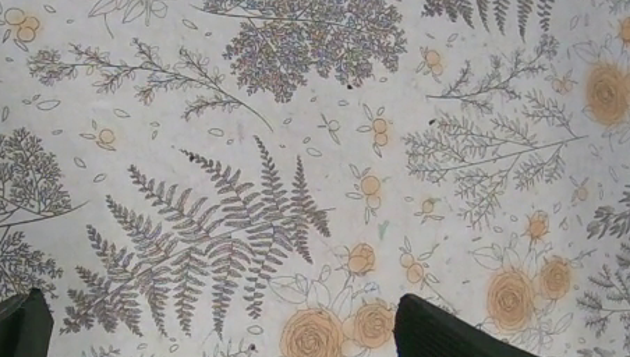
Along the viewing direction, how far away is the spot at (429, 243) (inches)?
I'd say 15.0 inches.
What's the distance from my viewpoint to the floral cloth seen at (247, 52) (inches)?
13.2 inches, roughly.
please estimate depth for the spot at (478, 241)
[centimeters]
40.0 centimeters.
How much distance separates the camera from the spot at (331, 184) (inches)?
The spot at (331, 184) sits about 13.9 inches away.
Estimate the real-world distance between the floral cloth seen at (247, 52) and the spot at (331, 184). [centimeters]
Close to 8.8 centimeters.
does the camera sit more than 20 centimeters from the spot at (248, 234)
yes
